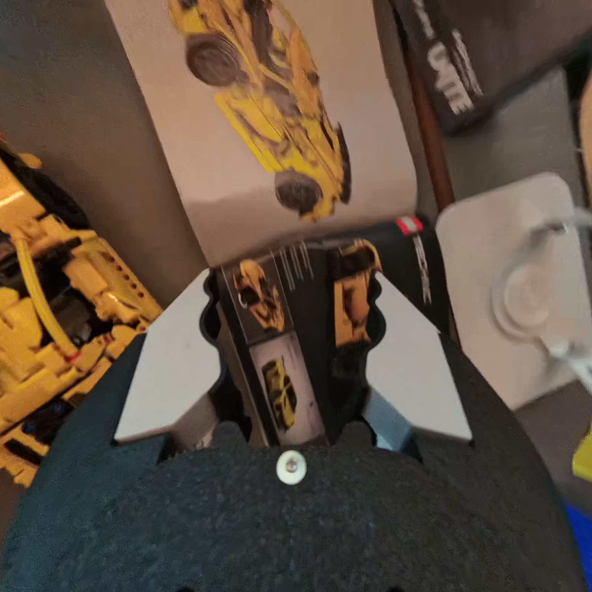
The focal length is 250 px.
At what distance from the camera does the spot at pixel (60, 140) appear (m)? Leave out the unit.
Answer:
0.182
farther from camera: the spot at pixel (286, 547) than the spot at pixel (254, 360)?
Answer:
No
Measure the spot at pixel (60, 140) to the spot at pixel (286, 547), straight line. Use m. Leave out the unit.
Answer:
0.271
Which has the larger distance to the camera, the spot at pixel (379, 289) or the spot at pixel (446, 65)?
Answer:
spot at pixel (446, 65)
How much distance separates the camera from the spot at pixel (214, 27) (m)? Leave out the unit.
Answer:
0.191
